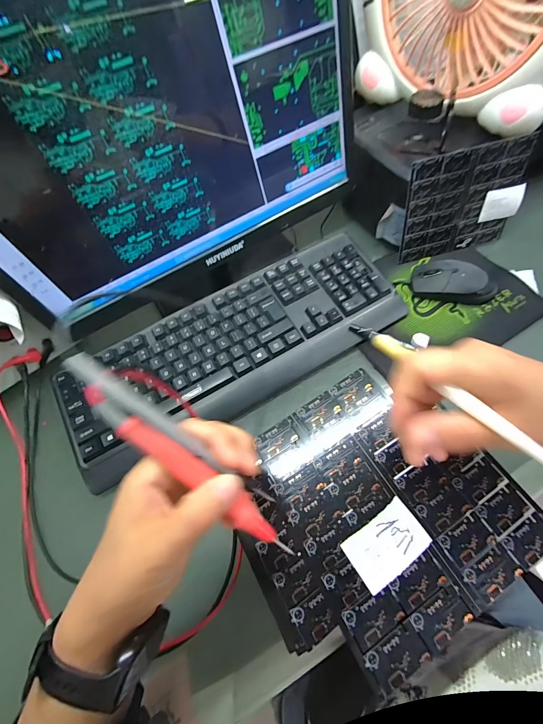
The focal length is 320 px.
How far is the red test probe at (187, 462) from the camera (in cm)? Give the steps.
Edge pixels: (84, 388), (293, 552)
True span: about 15.9 cm
Span in pixels = sqrt((293 - 84)^2 + (552 - 388)^2) = 266 px
Depth = focal length * true span / span in pixels = 320 * 15.9 / 266 = 19.1 cm
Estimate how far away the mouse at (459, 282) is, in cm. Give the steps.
Edge pixels: (409, 280), (497, 287)
True span: about 12.3 cm
Span in pixels = sqrt((497 - 409)^2 + (287 - 280)^2) = 88 px
Depth = focal length * true span / span in pixels = 320 * 12.3 / 88 = 44.7 cm
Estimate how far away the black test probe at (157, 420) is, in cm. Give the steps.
Edge pixels: (71, 354), (216, 473)
True span: about 11.3 cm
Span in pixels = sqrt((216 - 71)^2 + (473 - 354)^2) = 188 px
Depth = focal length * true span / span in pixels = 320 * 11.3 / 188 = 19.2 cm
